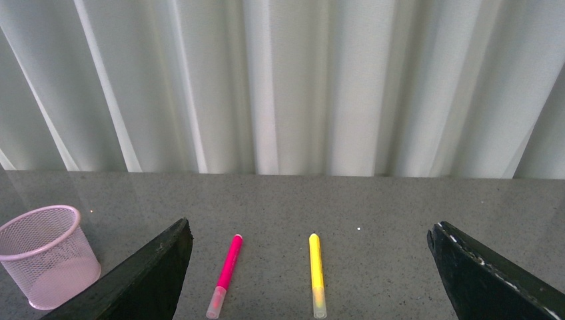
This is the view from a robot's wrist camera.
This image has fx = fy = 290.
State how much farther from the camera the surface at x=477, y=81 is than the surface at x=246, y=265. Compared with the surface at x=246, y=265, the surface at x=477, y=81 is farther from the lens by 13.9 cm.
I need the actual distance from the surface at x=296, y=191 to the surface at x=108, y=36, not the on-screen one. The vector from the surface at x=296, y=191 to the surface at x=108, y=36 has a length of 44.3 cm.
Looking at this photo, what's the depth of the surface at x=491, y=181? The depth of the surface at x=491, y=181 is 60.9 cm.
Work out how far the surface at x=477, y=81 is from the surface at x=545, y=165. In the real scene, the surface at x=477, y=81 and the surface at x=545, y=165 are separated by 24.2 cm, point to point.
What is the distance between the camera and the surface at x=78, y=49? Seen from the camera, the surface at x=78, y=49 lies at a depth of 56.7 cm.
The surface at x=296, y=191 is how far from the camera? The surface at x=296, y=191 sits 59.7 cm from the camera.
